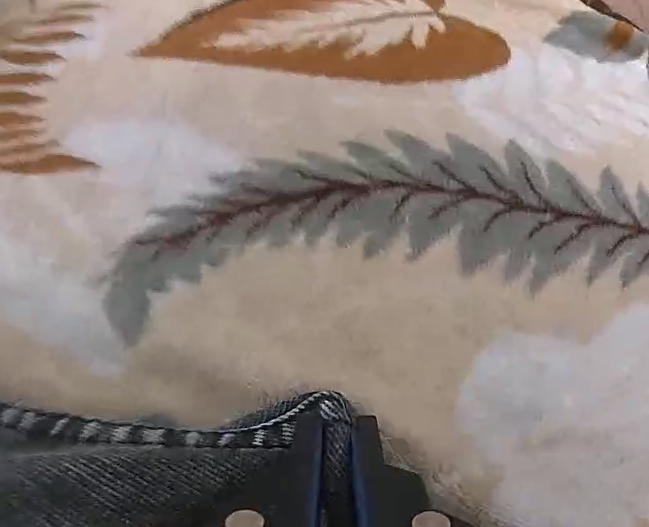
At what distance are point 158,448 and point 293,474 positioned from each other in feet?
0.151

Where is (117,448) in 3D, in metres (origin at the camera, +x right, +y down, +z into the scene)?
(-0.057, 0.050, 0.117)

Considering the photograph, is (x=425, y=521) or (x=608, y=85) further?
(x=608, y=85)

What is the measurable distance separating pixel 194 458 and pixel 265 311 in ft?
0.164

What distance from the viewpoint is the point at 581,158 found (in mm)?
184

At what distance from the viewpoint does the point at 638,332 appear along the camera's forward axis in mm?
146

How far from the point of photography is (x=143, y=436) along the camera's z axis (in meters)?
0.122

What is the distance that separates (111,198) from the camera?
168 millimetres

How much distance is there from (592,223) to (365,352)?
0.104 meters

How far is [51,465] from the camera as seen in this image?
11.4cm

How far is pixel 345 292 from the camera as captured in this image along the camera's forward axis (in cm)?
15.1

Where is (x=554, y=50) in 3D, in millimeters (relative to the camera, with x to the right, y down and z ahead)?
(122, -116, 222)

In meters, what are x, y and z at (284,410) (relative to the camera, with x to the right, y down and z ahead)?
(-0.011, 0.041, 0.131)

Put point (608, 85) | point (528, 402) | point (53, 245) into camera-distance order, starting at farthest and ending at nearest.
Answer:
point (608, 85), point (53, 245), point (528, 402)

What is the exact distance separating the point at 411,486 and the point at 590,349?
3.64 inches

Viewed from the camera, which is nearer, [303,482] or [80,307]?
[303,482]

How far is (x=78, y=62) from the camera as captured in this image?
0.210 meters

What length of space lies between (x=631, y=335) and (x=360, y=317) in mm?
98

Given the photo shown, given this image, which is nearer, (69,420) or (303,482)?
(303,482)

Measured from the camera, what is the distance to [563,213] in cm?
16.9

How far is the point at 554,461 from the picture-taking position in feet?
0.413

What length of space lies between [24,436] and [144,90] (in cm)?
15.0

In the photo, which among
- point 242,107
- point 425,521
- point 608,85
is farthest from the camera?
point 608,85
